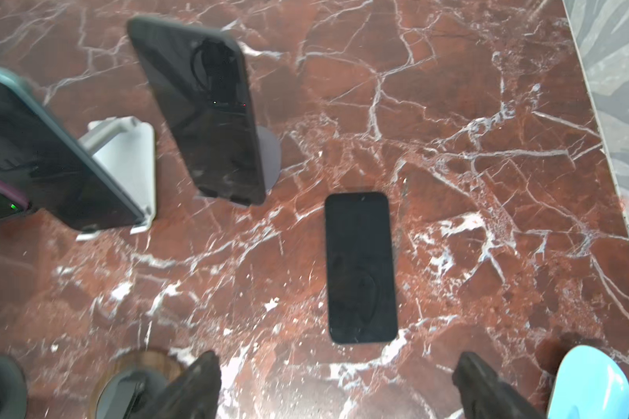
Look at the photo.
Q1. If this image were spun half a turn, would the gripper appear left of the black phone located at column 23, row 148? Return JSON.
A1. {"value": "yes"}

Q2. From the camera's view, which side of the gripper is the black phone on, right or left? Return JSON.
A2. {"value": "left"}

